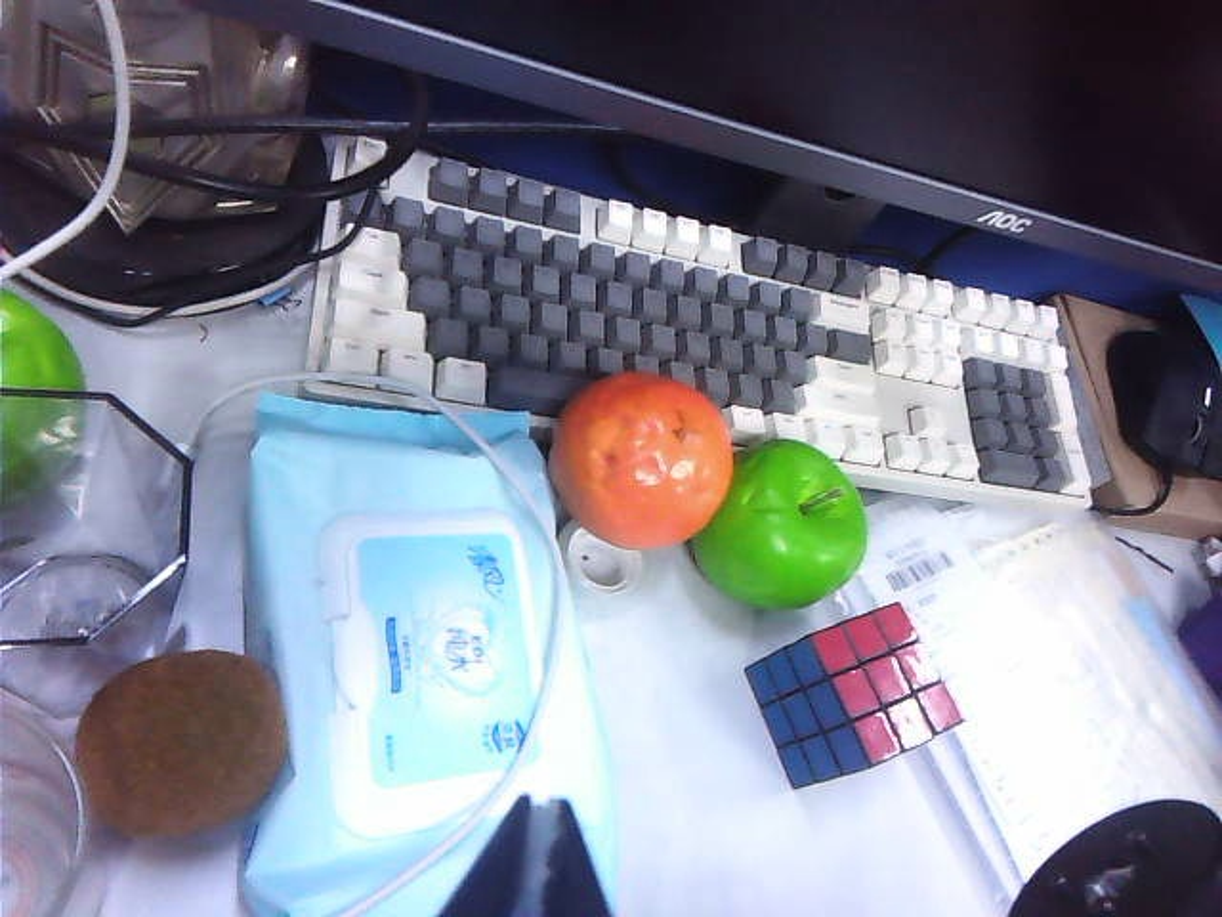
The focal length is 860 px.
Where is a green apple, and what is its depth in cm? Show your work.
Pixel: (783, 543)
Edges: (750, 602), (826, 456)
Size in the image = √((826 − 750)² + (602 − 456)²) = 165 px
Actual size ≈ 7.6 cm
Distance = focal length × actual size ÷ size in the image = 860 × 7.6 ÷ 165 = 39.6 cm
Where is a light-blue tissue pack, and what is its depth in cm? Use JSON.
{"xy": [401, 574], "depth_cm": 32.7}
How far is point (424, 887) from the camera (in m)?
0.282
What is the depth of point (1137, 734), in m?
0.470
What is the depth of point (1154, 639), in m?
0.512
